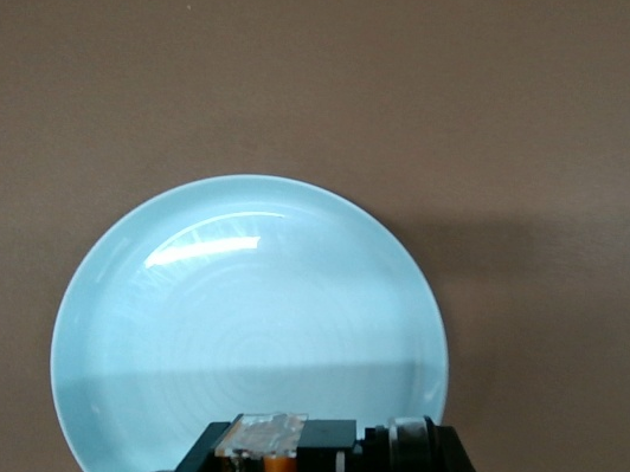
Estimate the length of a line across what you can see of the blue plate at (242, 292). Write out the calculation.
Physical size ≈ 17.6 cm
Edges: (51, 364), (421, 276)
Size in the image = sqrt((421 - 51)^2 + (364 - 276)^2) = 380 px
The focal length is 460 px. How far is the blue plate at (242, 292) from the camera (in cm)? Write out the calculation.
Distance = focal length * physical size / size in the image = 460 * 17.6 / 380 = 21.3 cm
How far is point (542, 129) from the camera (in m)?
0.233
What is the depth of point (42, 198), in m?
0.221
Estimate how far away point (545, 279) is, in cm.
24.0
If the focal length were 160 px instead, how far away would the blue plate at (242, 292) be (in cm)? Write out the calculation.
Distance = focal length * physical size / size in the image = 160 * 17.6 / 380 = 7.4 cm
